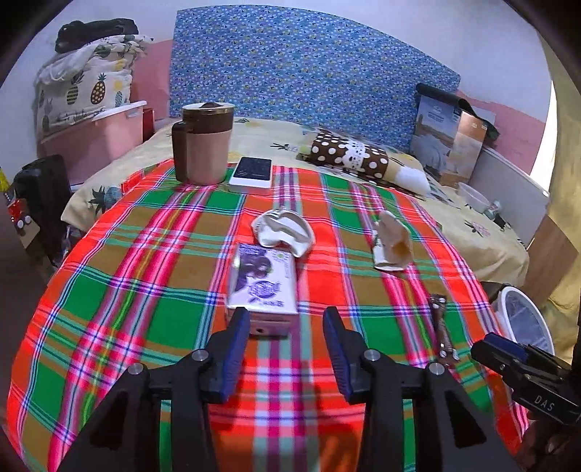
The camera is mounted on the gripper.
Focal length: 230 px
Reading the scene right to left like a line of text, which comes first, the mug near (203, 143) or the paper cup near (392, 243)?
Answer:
the paper cup
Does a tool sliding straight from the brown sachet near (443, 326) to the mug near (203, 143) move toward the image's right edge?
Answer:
no
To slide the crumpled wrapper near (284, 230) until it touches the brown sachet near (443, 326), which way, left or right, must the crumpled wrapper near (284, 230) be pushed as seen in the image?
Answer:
right
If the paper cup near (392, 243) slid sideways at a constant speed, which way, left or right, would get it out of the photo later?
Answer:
left
